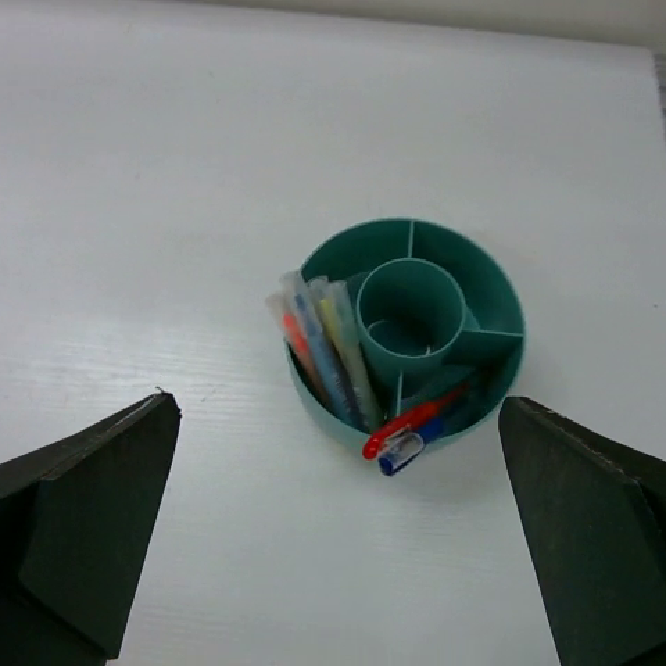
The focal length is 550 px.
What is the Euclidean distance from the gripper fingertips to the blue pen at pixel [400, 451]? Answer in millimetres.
approx. 135 mm

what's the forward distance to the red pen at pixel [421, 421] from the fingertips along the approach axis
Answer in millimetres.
approx. 81 mm

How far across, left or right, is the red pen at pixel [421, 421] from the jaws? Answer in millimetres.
right 47 mm

